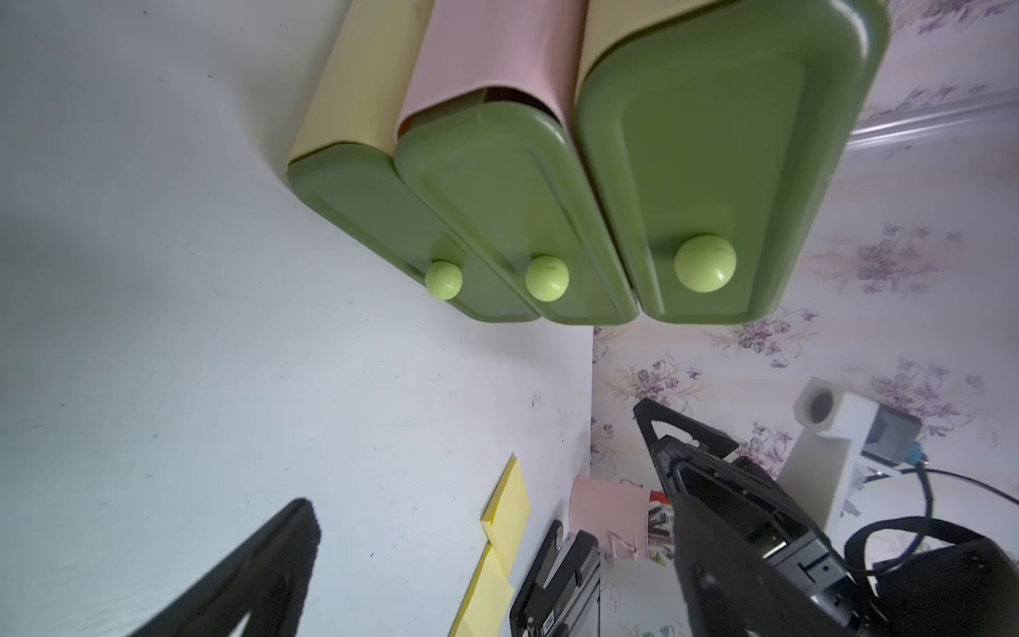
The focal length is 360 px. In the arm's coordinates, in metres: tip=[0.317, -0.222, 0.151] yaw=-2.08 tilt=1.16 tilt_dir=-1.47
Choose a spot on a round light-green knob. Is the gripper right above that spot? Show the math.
Round light-green knob: at (706, 257)
Going straight down, the gripper lands at: (227, 447)
Gap right in the picture ≈ 0.080 m
Gap up in the picture ≈ 0.076 m
Picture right, in the arm's axes = (cos(yaw), sin(yaw)) = (cos(-2.08), sin(-2.08)) = (-0.487, -0.873)
Picture up, in the arm's axes = (-sin(yaw), cos(yaw)) = (0.873, -0.487)
Move = gap right * picture right + gap up * picture up = 0.080 * (-0.487, -0.873) + 0.076 * (0.873, -0.487) = (0.027, -0.107) m
Goal = tip + move = (0.317, -0.222) + (0.027, -0.107) = (0.344, -0.329) m
Length of the move = sqrt(0.027^2 + (-0.107)^2) = 0.110 m
Lined up (within 0.02 m)? 0.110 >= 0.02, so no
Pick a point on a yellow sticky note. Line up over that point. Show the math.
Yellow sticky note: at (504, 521)
Going straight down, the gripper lands at: (227, 447)
Gap right in the picture ≈ 0.252 m
Gap up in the picture ≈ -0.126 m
Picture right, in the arm's axes = (cos(yaw), sin(yaw)) = (cos(-2.08), sin(-2.08)) = (-0.487, -0.873)
Picture up, in the arm's axes = (-sin(yaw), cos(yaw)) = (0.873, -0.487)
Move = gap right * picture right + gap up * picture up = 0.252 * (-0.487, -0.873) + (-0.126) * (0.873, -0.487) = (-0.233, -0.159) m
Goal = tip + move = (0.317, -0.222) + (-0.233, -0.159) = (0.084, -0.381) m
Length of the move = sqrt((-0.233)^2 + (-0.159)^2) = 0.282 m
Lined up already (within 0.02 m)? 0.282 >= 0.02, so no
